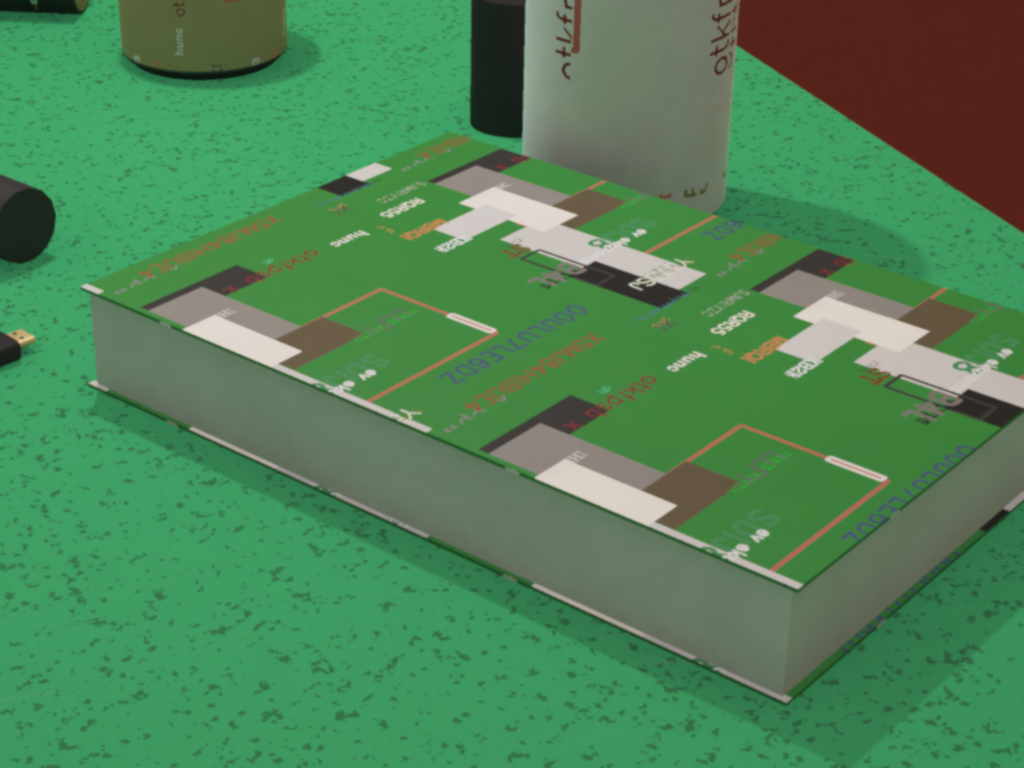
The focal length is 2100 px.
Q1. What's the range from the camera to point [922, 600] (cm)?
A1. 50.9cm

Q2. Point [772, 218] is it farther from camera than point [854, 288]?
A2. yes

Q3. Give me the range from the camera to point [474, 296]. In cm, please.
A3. 58.2cm

